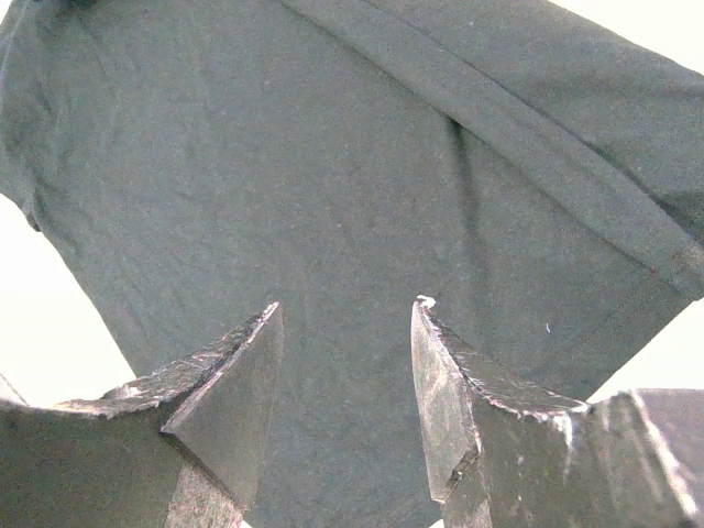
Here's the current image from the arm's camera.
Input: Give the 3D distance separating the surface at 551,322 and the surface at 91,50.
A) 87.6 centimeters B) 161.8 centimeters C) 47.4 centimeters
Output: C
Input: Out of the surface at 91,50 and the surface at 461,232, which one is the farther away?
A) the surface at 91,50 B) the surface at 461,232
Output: A
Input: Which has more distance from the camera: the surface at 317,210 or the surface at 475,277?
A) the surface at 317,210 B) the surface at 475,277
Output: A
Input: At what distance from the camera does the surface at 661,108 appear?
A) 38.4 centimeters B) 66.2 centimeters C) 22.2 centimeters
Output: C
